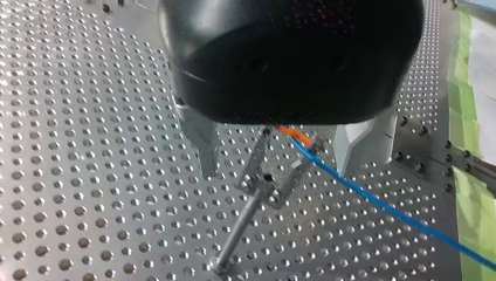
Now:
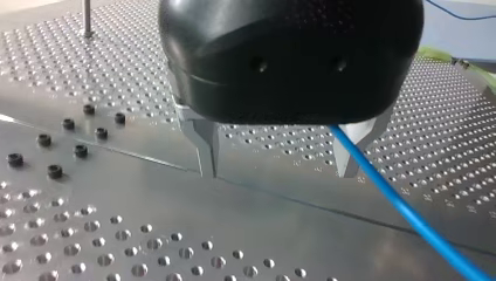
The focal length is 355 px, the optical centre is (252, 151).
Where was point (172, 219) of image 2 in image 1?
[160, 45]
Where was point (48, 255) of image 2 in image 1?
[100, 43]
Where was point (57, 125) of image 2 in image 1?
out of view
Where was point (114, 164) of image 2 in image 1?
[137, 13]
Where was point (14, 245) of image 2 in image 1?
[86, 35]
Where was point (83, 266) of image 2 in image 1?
[115, 51]
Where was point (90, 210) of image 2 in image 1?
[121, 31]
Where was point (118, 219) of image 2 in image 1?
[134, 38]
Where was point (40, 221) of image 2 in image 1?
[97, 29]
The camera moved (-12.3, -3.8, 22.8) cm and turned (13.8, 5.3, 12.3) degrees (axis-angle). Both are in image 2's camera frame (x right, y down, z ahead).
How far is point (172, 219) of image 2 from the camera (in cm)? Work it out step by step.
Match in image 1: (160, 45)
Lens distortion: small
Without the rotation = (160, 45) rotated by (-13.8, -5.3, -12.3) degrees = (116, 156)
Disparity in y = 156 - 219 = -63 px
Pixels from centre = 156 - 151 = 5 px
Depth = (focal length × move down - pixels from centre × move ahead) / disparity = (355 × (-3.8) - 5 × 22.8) / (-63) = (-1349 - 114) / (-63) = -1463 / (-63) = 23.2 cm
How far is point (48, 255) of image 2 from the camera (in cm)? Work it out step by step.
Match in image 1: (100, 43)
Lens distortion: small
Without the rotation = (100, 43) rotated by (-13.8, -5.3, -12.3) degrees = (54, 167)
Disparity in y = 167 - 255 = -88 px
Pixels from centre = 167 - 151 = 16 px
Depth = (focal length × move down - pixels from centre × move ahead) / disparity = (355 × (-3.8) - 16 × 22.8) / (-88) = (-1349 - 364.8) / (-88) = -1713.8 / (-88) = 19.5 cm
